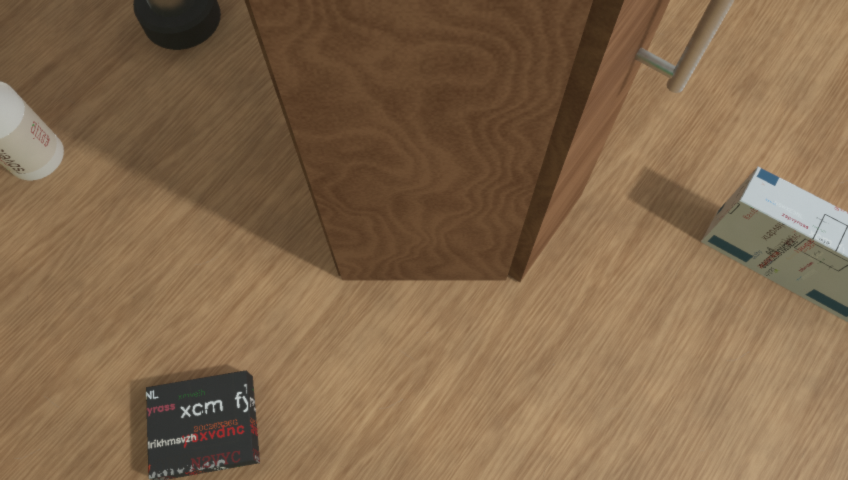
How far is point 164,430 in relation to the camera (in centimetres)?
59.6

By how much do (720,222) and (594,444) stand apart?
22.4 centimetres

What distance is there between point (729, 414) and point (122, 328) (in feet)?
1.777

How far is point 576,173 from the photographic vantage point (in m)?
0.549

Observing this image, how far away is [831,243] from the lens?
1.917 feet

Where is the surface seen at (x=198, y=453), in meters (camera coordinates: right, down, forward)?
(-0.183, 0.173, 0.589)

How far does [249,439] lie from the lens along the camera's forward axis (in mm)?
593

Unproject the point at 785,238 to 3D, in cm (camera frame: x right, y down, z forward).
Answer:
(30.2, -0.1, 60.6)

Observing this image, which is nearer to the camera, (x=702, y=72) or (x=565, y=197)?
(x=565, y=197)

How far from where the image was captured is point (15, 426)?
624mm

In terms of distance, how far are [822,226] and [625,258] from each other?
0.541ft

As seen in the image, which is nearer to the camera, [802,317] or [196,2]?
[802,317]

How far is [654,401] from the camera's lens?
0.630m

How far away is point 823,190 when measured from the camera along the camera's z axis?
0.705m

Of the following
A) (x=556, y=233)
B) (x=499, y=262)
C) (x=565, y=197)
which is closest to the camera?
(x=565, y=197)

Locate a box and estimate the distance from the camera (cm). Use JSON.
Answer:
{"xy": [201, 425], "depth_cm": 59.7}

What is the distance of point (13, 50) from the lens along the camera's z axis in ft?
2.531

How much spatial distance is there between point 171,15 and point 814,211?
0.632 metres
